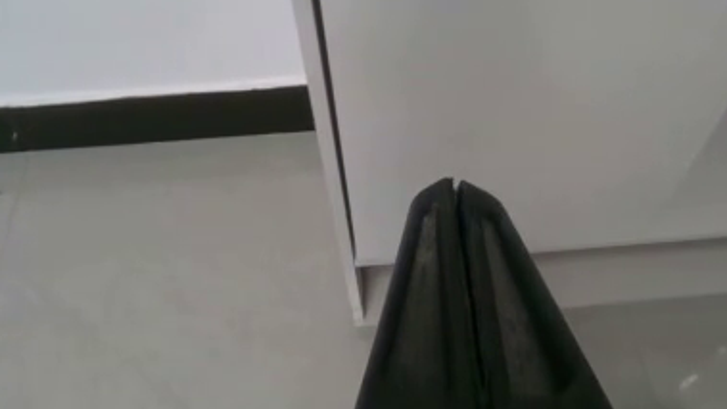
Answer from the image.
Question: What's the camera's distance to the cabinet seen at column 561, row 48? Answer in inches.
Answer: Around 11.1 in

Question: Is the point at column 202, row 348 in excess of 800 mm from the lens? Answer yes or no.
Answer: No

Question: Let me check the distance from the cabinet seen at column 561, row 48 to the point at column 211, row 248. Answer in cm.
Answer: Around 39.0 cm

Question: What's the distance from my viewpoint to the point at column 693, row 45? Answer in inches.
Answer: Around 11.2 in

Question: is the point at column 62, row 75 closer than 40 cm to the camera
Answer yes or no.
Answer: No

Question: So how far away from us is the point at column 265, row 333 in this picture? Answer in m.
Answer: Around 0.536 m

